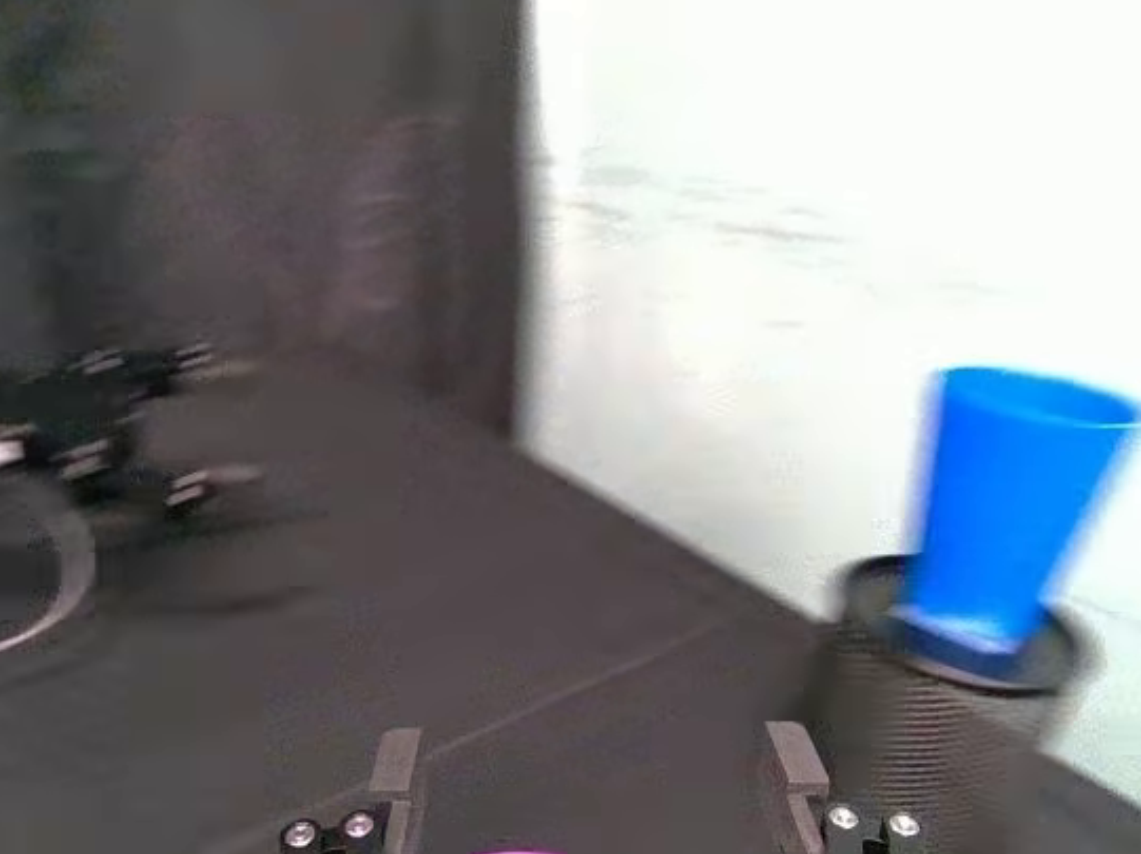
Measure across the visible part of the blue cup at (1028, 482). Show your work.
True span ≈ 10.1 cm
Endpoints: (997, 655), (1048, 377)
Span in the image = √((1048 − 997)² + (655 − 377)²) = 283 px
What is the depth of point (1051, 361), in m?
0.577
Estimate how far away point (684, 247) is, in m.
0.849
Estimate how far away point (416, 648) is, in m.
0.413
